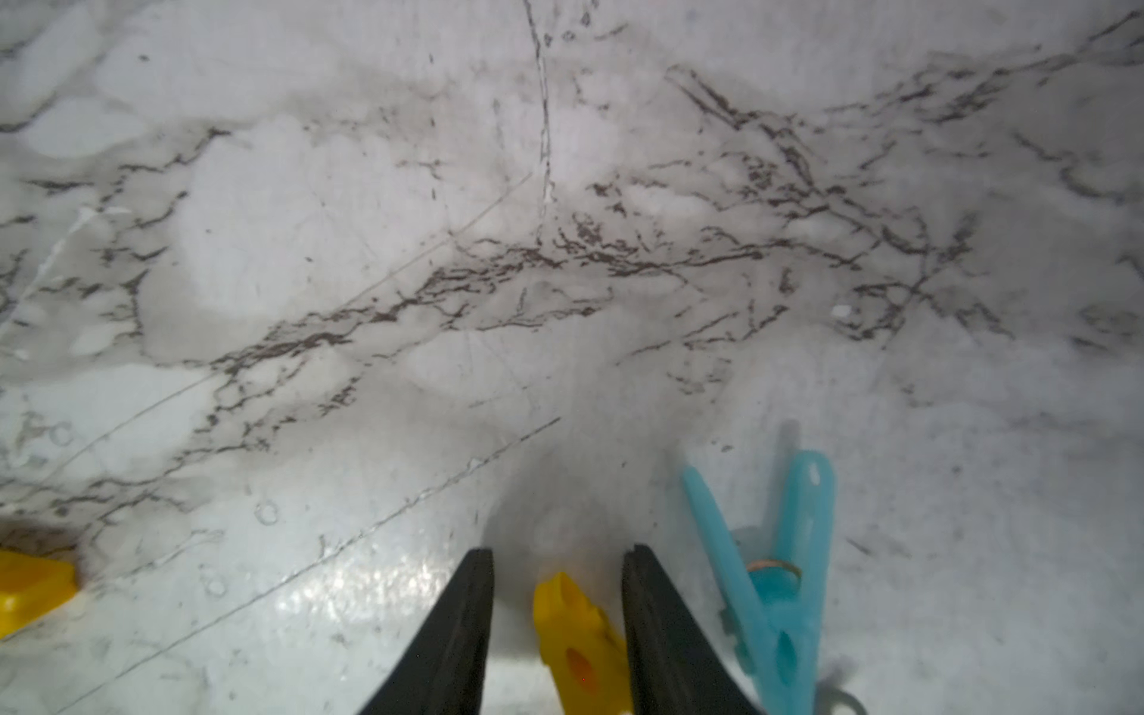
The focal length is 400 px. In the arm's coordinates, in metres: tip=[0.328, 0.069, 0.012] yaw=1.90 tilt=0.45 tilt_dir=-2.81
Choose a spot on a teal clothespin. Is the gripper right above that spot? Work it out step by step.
Teal clothespin: pixel (787, 558)
Spot straight below the gripper: (560, 575)
Offset right in the image ~ 0.053 m
Offset up in the image ~ 0.005 m
Image right, in the arm's axes = (cos(yaw), sin(yaw)) = (cos(1.90), sin(1.90)) = (-0.323, 0.946)
Image up, in the arm's axes = (-sin(yaw), cos(yaw)) = (-0.946, -0.323)
Move = offset right * image right + offset up * image up = 0.053 * (-0.323, 0.946) + 0.005 * (-0.946, -0.323) = (-0.022, 0.049) m
New position = tip + move = (0.328, 0.069) + (-0.022, 0.049) = (0.306, 0.118) m
Length of the move = sqrt((-0.022)**2 + 0.049**2) = 0.054 m
Lined up (within 0.02 m)? 0.054 >= 0.02, so no
